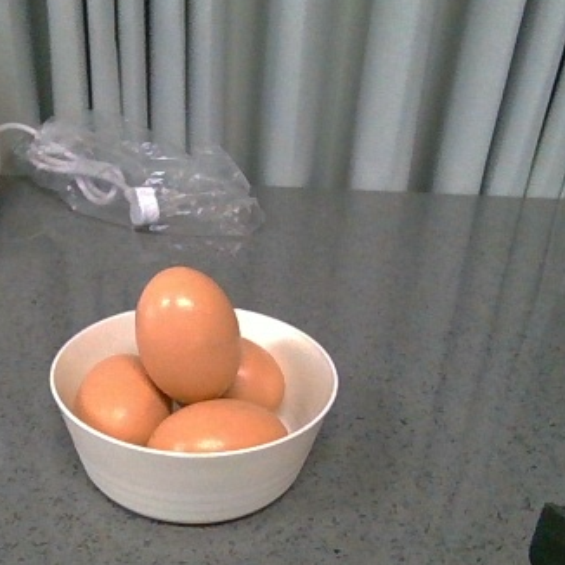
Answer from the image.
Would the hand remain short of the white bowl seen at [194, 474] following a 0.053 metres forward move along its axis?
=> yes
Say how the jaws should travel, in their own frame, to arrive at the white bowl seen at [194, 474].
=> 0.005 metres left; 0.085 metres down; 0.118 metres forward
